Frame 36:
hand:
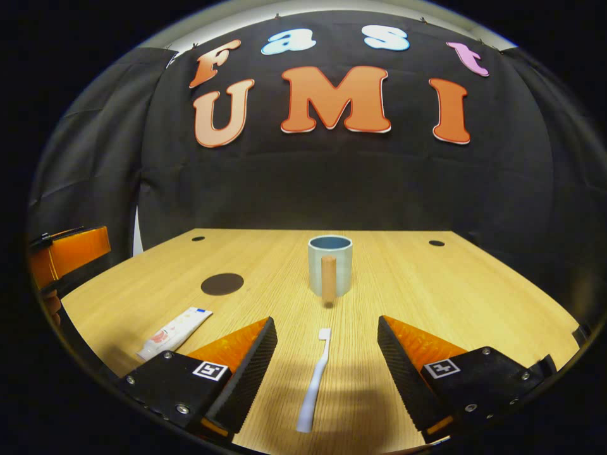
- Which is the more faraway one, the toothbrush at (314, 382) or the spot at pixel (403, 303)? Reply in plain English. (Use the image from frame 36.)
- It's the spot at pixel (403, 303).
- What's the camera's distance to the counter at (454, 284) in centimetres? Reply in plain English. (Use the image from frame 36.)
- I'd estimate 29.3 centimeters.
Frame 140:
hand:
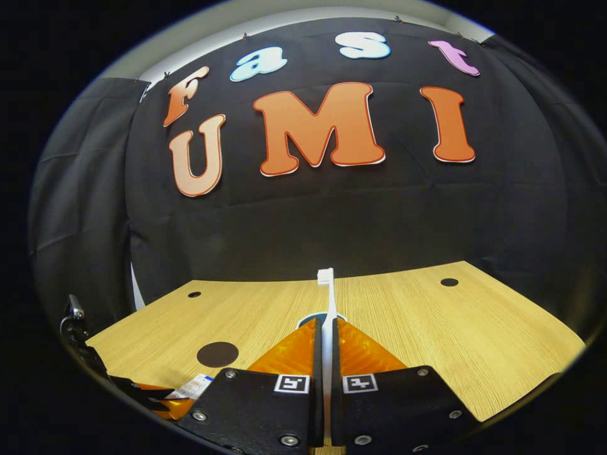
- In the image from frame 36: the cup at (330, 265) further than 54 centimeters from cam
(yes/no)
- No.
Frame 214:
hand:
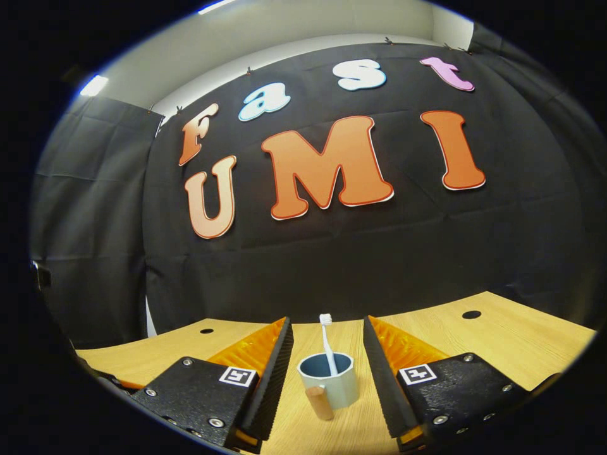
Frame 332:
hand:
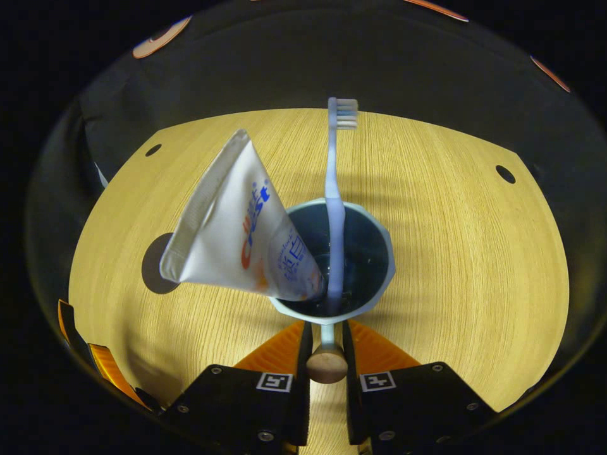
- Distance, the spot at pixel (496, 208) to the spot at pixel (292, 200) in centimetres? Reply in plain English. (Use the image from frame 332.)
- Somewhere around 29.8 centimeters.
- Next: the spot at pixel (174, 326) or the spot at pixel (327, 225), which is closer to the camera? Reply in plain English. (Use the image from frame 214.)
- Closer: the spot at pixel (327, 225)
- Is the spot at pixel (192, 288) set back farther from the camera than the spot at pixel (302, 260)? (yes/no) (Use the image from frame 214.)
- Yes.
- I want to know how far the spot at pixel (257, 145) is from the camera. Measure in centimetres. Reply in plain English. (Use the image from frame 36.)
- About 61.8 centimeters from the camera.
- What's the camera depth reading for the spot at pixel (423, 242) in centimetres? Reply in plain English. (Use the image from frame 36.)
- Approximately 52.0 centimeters.
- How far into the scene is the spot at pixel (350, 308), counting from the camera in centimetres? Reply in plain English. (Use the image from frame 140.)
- Close to 42.4 centimeters.
